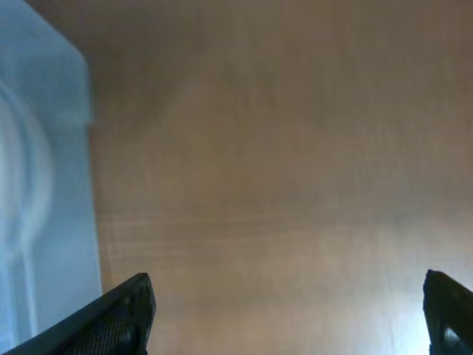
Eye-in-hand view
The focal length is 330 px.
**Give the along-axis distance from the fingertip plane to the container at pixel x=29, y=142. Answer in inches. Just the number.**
6.2

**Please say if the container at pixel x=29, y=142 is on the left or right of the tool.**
left

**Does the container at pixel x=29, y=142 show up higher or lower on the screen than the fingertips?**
higher

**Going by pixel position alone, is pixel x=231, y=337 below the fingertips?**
yes

